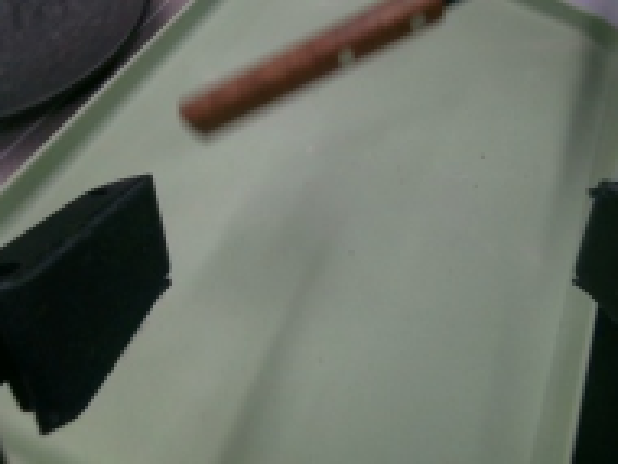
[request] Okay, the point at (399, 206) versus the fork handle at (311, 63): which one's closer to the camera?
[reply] fork handle at (311, 63)
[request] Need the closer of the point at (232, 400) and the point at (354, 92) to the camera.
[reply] point at (232, 400)
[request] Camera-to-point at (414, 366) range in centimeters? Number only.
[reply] 18.3
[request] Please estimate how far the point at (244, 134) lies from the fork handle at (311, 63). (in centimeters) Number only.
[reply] 9.4
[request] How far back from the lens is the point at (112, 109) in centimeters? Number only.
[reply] 22.3
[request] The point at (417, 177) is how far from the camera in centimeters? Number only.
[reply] 22.6
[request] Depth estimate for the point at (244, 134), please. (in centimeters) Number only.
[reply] 22.8
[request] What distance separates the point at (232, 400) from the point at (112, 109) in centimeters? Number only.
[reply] 15.7
